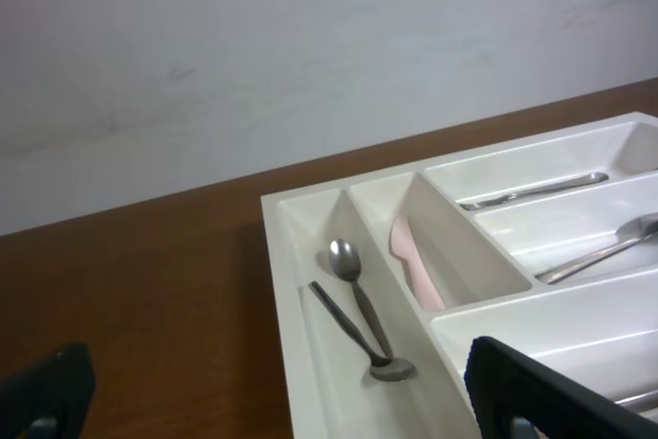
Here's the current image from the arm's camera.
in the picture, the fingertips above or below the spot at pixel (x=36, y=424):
Above.
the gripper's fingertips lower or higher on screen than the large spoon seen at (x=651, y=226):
Lower.
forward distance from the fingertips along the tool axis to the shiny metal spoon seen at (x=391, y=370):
12.7 centimetres.
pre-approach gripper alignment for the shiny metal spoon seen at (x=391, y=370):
Right: 7.5 centimetres, then down: 13.9 centimetres.
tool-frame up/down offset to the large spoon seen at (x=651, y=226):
Down: 8.3 centimetres.
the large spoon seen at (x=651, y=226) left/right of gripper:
Right.
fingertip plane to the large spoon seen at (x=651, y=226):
23.5 centimetres.
